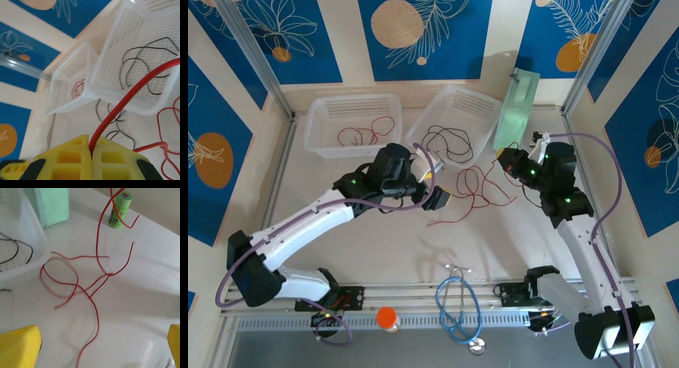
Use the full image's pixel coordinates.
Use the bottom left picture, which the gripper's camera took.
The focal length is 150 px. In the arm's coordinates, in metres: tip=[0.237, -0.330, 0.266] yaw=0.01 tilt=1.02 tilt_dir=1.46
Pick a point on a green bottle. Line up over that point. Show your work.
Green bottle: pixel (119, 209)
Where the gripper would land: (81, 357)
Error right in the image ≈ 0.085 m
Error up in the image ≈ 0.393 m
Image right, in the arm's axes = (cos(yaw), sin(yaw)) = (cos(0.01), sin(0.01)) = (1.000, 0.010)
Image up, in the arm's axes = (-sin(yaw), cos(yaw)) = (-0.010, 1.000)
Move = error right × image right + error up × image up = 0.085 × (1.000, 0.010) + 0.393 × (-0.010, 1.000) = (0.081, 0.394) m
New position = tip + move = (0.237, -0.330) + (0.081, 0.394) = (0.318, 0.064) m
Distance to move = √(0.081² + 0.394²) = 0.402 m
Already lined up (within 0.02 m)? 0.402 ≥ 0.02, so no
